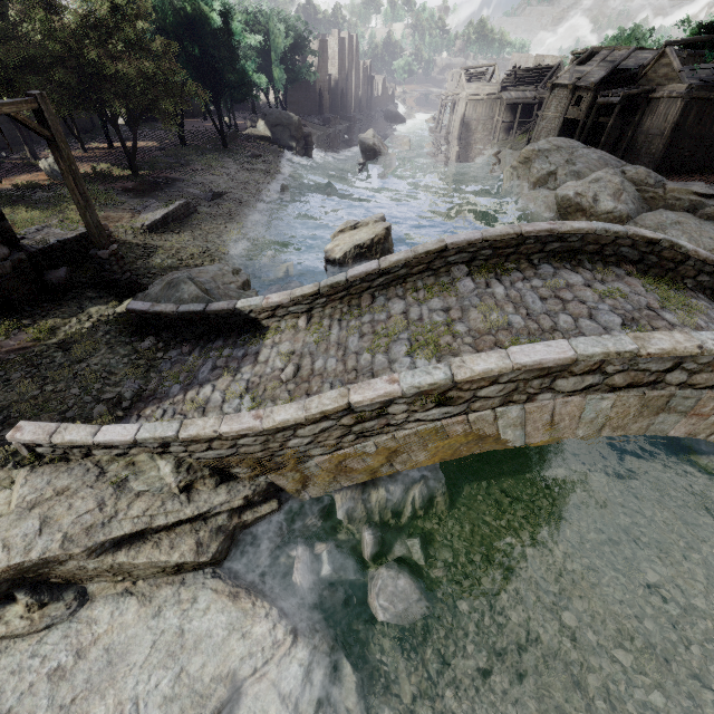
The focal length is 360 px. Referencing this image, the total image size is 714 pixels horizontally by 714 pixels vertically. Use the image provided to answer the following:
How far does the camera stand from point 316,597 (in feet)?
19.7

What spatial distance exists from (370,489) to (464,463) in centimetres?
292

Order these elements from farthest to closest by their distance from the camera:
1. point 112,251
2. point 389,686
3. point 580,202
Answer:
point 580,202 → point 112,251 → point 389,686

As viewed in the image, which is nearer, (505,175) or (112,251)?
(112,251)

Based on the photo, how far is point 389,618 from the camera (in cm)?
604

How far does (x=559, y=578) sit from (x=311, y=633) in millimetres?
4823

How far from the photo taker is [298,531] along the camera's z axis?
667 centimetres

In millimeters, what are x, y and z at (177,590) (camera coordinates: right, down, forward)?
(-2661, 3473, 5305)

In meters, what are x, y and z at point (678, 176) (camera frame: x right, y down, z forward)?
(23.85, -13.35, 26.45)

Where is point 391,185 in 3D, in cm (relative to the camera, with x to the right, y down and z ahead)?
(313, -1574, 3281)

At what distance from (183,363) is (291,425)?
164 inches

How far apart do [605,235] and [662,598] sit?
273 inches

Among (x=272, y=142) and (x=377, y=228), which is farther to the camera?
(x=272, y=142)

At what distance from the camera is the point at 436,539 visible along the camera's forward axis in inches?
287

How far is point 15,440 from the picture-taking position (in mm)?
5742

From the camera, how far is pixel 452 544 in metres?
7.24

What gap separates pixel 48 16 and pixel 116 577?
21507 millimetres

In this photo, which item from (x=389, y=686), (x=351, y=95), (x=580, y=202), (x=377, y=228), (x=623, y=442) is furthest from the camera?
(x=351, y=95)

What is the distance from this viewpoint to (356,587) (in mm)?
6422

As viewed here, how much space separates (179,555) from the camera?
511 cm

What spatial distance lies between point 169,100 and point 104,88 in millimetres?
3020

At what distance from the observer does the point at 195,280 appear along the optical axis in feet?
32.8

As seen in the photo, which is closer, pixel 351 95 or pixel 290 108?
pixel 290 108
